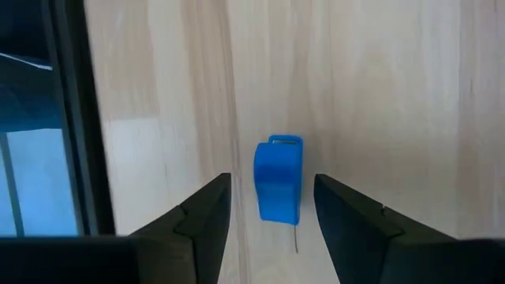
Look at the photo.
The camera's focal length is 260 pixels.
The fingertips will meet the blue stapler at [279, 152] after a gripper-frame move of 0.1 cm right, 1.4 cm up and 0.2 cm forward.
